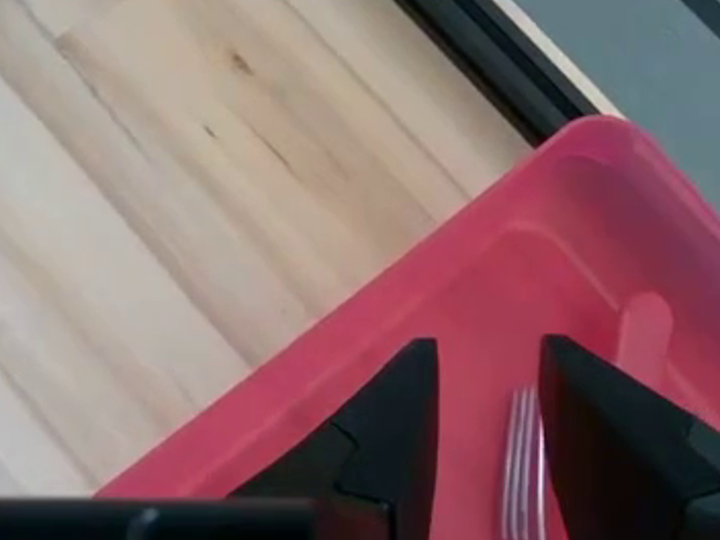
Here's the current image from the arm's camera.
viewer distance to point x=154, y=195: 0.232 metres
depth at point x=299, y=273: 0.230 metres
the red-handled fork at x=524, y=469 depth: 0.220 metres
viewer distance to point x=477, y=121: 0.251 metres
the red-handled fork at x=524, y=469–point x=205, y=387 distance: 0.108 metres
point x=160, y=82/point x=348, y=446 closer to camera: Point x=348, y=446
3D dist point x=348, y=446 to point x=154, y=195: 0.182 metres
